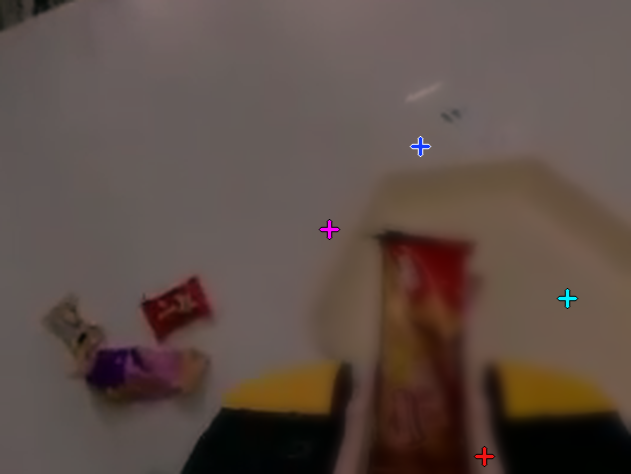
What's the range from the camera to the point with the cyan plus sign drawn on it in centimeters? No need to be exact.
29

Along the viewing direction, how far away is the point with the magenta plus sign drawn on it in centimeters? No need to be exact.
35

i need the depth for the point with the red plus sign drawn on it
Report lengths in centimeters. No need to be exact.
7

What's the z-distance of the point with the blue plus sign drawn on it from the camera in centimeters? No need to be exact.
39

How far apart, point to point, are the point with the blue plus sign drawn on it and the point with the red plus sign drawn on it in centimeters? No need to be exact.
34

